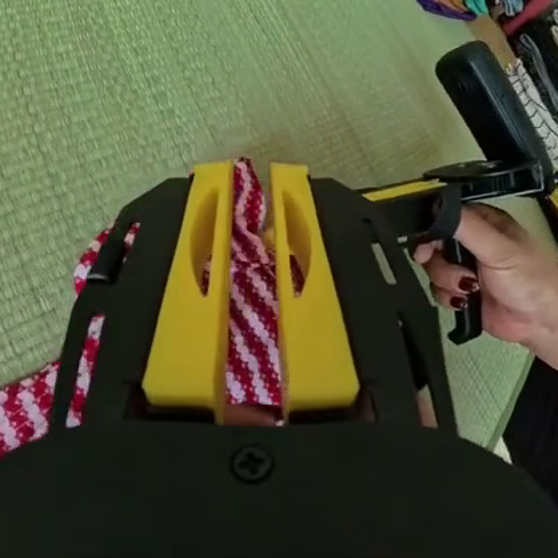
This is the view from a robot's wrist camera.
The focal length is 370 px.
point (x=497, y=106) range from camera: 22cm
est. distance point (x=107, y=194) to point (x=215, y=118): 12cm
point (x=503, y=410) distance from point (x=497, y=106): 42cm
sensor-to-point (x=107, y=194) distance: 25cm
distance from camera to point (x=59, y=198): 22cm
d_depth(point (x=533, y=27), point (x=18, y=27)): 78cm
